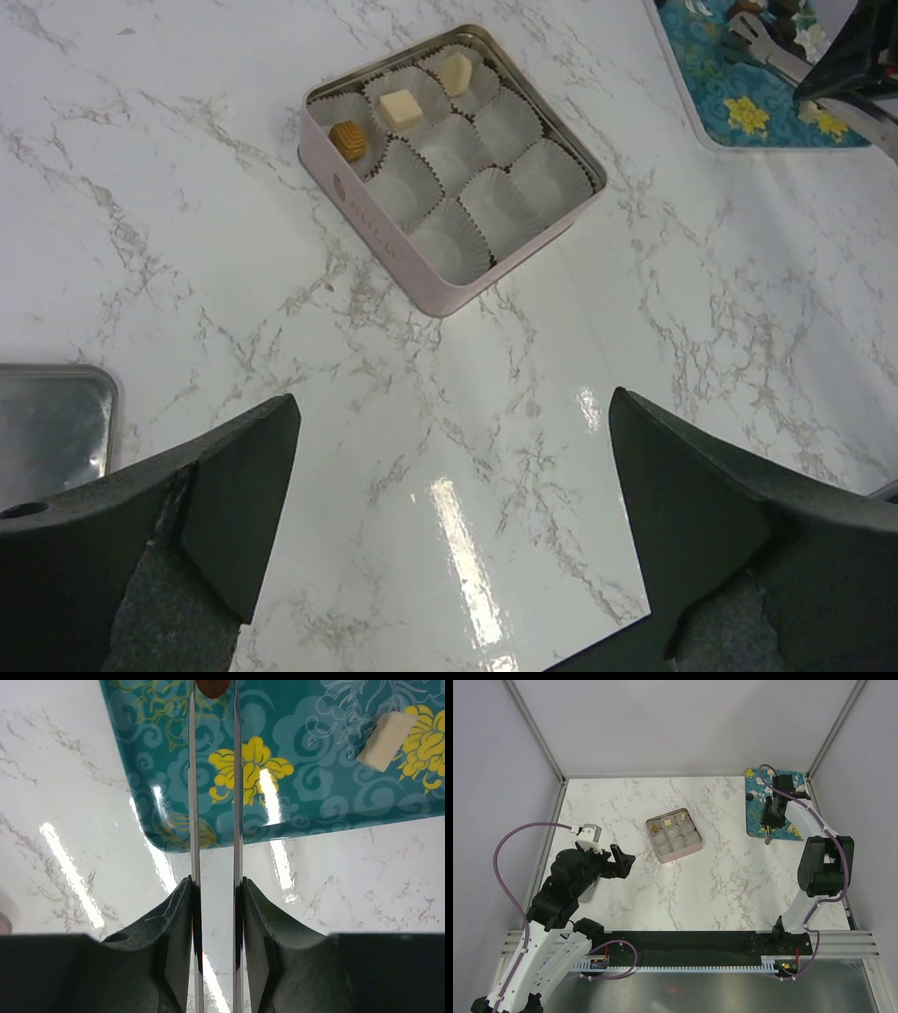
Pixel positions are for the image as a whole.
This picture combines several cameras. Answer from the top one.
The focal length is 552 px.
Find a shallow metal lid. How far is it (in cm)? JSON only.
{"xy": [49, 420], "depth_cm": 31.8}
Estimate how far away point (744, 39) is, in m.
0.625
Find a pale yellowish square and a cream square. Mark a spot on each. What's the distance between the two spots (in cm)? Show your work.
Pale yellowish square: at (456, 71), depth ≈ 45.9 cm
Cream square: at (401, 108), depth ≈ 44.0 cm
Difference across the image ≈ 5.9 cm
Depth difference = 45.9 − 44.0 = 1.9 cm
Distance = √(difference across the image² + depth difference²) = √(5.9² + 1.9²) = 6.2 cm
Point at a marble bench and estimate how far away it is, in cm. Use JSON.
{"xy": [210, 280], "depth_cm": 37.6}
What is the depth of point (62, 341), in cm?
33.6
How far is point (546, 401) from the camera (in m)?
0.425
